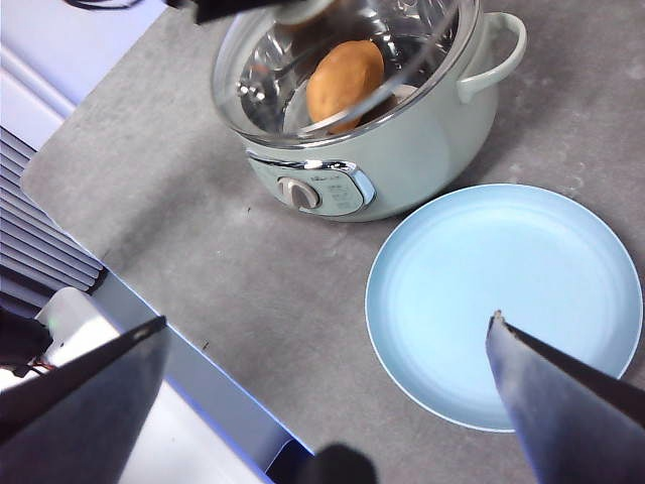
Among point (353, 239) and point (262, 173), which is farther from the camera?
point (353, 239)

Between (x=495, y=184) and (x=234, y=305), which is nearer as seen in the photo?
(x=495, y=184)

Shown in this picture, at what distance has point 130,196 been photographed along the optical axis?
0.621 m

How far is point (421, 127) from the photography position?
34.7 cm

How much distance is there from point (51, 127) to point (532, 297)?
4.752ft

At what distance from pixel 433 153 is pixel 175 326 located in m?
0.320

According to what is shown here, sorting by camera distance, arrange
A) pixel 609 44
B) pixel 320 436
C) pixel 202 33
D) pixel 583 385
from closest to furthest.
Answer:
pixel 583 385
pixel 320 436
pixel 609 44
pixel 202 33

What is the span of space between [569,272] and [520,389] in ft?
0.926

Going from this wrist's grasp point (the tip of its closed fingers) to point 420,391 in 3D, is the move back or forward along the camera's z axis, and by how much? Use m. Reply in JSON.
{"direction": "forward", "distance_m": 0.218}

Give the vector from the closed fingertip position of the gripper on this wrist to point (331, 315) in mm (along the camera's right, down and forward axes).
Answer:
(1, 44, 291)

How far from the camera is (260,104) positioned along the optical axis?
448 millimetres

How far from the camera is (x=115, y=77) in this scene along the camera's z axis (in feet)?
2.611

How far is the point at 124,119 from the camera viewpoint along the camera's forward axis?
28.30 inches

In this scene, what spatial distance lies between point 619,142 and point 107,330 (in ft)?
1.809

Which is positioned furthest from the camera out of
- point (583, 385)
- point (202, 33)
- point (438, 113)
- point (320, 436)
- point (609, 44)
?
point (202, 33)

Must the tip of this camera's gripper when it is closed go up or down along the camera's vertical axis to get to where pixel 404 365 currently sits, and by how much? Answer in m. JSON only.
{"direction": "down", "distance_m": 0.076}

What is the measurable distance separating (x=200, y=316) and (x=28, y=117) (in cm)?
117.1

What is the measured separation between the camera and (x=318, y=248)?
1.526 feet

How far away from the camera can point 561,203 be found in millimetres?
369

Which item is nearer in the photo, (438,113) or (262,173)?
(438,113)

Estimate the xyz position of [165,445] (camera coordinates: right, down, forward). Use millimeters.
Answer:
(-153, 190, 424)

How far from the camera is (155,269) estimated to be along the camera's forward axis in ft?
1.765

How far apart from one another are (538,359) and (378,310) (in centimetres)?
29.2

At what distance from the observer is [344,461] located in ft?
0.325

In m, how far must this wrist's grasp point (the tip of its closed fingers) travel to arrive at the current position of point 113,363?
0.058

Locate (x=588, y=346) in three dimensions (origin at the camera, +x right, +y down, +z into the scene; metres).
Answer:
(0.186, 0.077, 0.330)

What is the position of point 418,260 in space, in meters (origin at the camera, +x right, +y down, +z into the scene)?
(0.080, 0.018, 0.410)
